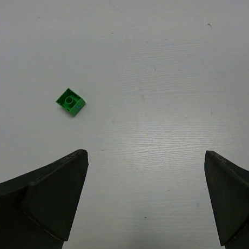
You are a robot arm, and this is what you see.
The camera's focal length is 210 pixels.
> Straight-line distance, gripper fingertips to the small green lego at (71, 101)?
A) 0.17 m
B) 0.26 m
B) 0.26 m
